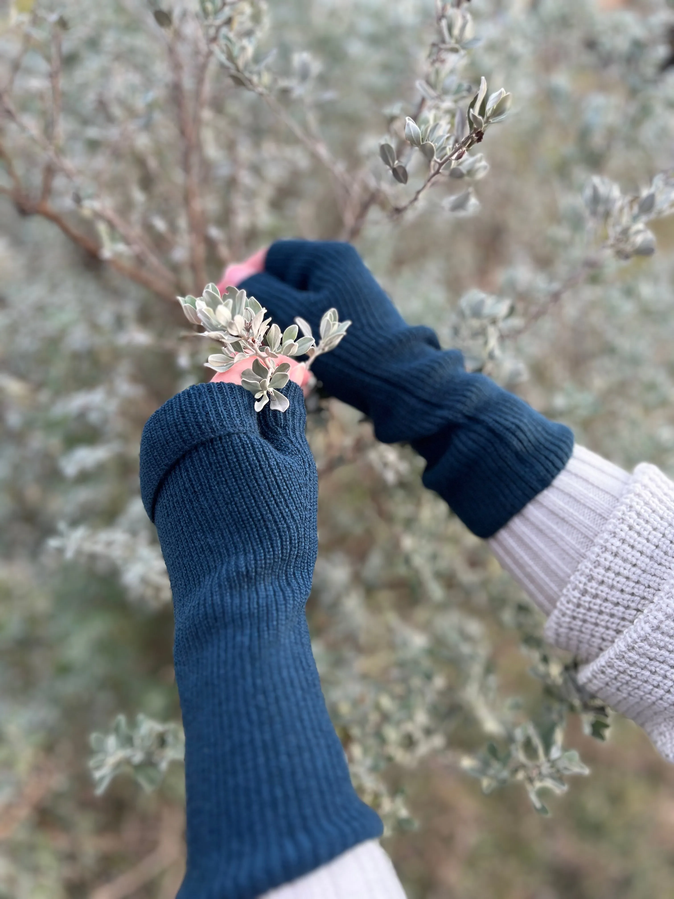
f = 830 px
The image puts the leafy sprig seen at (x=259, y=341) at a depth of eighteen inches.
